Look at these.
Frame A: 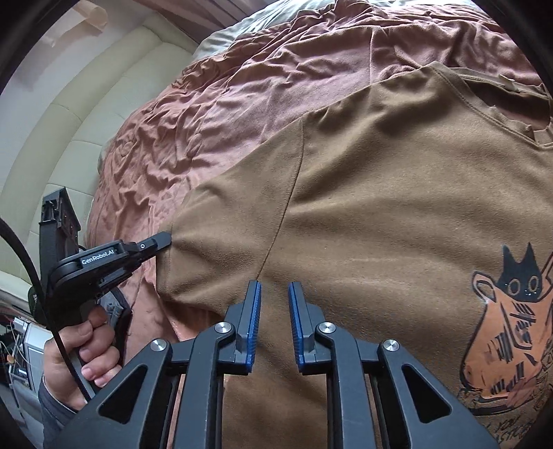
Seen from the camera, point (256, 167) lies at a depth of 0.22 metres.
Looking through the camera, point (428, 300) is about 0.11 metres away.
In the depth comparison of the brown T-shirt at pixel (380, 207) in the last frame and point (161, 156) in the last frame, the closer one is the brown T-shirt at pixel (380, 207) in the last frame.
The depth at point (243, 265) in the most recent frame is 0.18 metres.
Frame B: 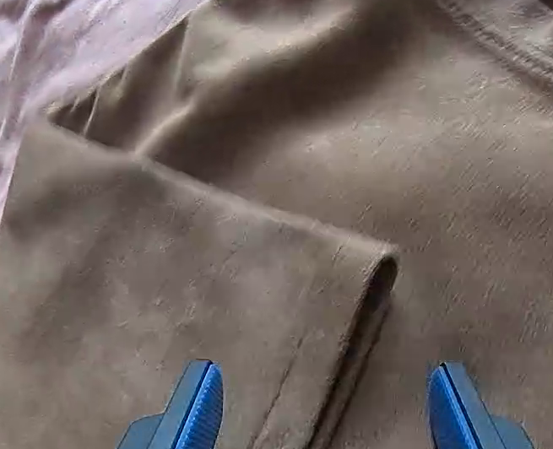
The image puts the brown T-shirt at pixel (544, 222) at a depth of 0.12 metres.
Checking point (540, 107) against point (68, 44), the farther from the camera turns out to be point (68, 44).
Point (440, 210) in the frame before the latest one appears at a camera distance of 0.12 metres.
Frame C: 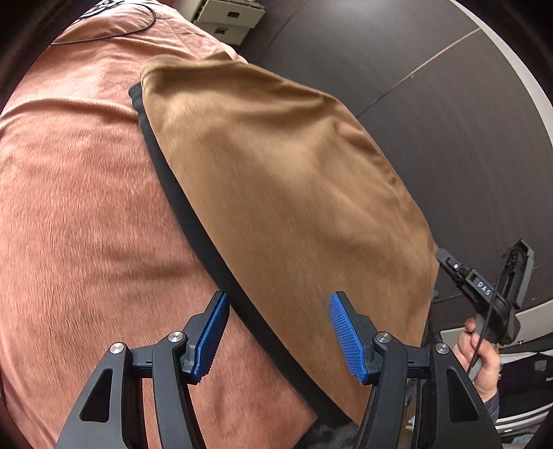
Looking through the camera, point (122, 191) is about 0.12 metres away.
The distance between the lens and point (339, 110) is 0.25 metres.
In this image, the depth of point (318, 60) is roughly 0.83 metres.
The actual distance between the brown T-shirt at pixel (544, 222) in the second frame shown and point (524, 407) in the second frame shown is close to 0.05 metres.
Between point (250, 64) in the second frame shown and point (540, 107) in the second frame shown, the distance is 0.10 metres.
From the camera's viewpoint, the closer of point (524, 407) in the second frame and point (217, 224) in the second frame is point (524, 407) in the second frame.
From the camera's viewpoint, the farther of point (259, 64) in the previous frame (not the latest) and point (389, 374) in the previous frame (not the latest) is point (259, 64) in the previous frame (not the latest).
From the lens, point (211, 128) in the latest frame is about 0.12 metres away.
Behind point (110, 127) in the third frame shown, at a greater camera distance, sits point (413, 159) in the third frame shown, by 0.70 metres.
